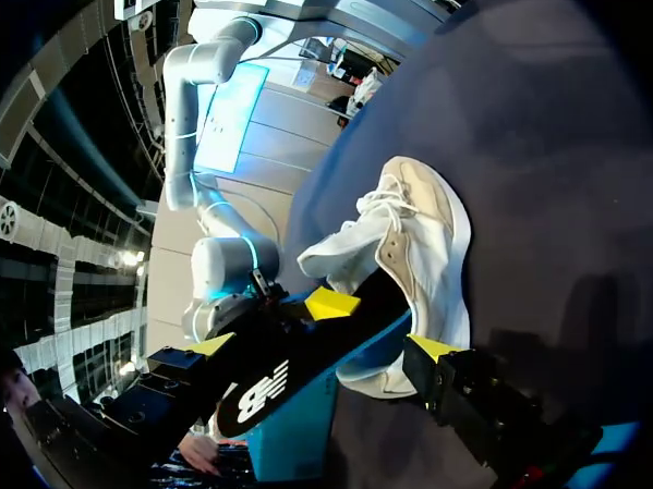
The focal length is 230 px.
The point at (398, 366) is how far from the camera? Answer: 6.2 inches
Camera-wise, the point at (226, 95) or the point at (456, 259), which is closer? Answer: the point at (456, 259)
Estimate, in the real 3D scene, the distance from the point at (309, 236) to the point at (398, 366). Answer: 23.8 inches
